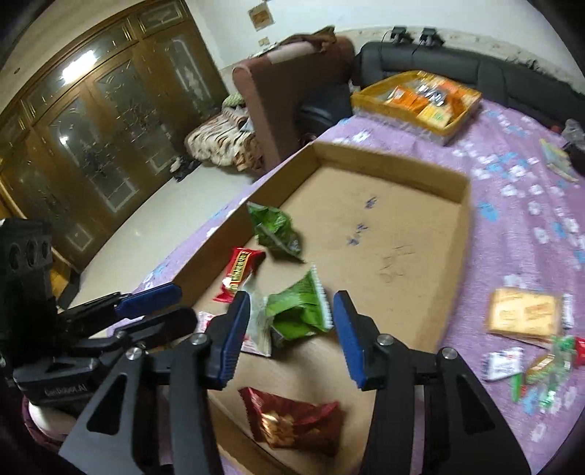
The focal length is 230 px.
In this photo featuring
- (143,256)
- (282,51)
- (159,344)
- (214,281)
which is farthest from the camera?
(143,256)

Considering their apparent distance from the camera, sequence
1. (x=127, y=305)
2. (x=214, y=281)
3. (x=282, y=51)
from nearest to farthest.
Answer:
1. (x=127, y=305)
2. (x=214, y=281)
3. (x=282, y=51)

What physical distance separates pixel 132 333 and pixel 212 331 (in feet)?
0.19

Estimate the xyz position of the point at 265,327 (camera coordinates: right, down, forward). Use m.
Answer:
(-0.018, 0.061, 0.151)

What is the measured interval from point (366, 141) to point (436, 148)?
0.11 metres

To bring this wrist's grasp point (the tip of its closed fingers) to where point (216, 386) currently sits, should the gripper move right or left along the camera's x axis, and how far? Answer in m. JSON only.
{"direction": "left", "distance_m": 0.026}

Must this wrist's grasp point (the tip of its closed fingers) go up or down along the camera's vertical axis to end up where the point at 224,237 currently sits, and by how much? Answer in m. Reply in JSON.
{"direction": "up", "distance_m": 0.040}

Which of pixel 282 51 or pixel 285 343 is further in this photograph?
pixel 282 51

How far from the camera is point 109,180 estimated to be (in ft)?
6.56

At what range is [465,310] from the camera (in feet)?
0.43

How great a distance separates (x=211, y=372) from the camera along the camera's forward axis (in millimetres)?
64

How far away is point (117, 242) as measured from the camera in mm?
2110

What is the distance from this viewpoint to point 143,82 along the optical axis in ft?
5.78

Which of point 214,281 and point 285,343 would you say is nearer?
point 285,343

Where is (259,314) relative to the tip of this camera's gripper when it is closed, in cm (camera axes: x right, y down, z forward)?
(-2.4, 1.7, 2.9)

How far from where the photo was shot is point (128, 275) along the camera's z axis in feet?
5.37

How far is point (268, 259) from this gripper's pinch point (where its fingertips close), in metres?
0.10

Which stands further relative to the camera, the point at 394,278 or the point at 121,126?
the point at 121,126

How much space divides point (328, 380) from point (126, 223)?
3080mm

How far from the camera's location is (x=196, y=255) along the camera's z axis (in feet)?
0.68

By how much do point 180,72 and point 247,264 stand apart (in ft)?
10.40

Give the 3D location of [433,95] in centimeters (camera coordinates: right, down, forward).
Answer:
(28.5, -29.0, 30.8)

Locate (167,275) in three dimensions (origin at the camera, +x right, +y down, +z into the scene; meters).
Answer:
(-0.150, 0.042, 0.245)

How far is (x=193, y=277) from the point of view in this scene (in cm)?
20.9

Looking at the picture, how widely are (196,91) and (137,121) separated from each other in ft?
2.94

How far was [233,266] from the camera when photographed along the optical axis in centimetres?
20.7

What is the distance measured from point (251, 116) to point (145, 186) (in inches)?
80.94
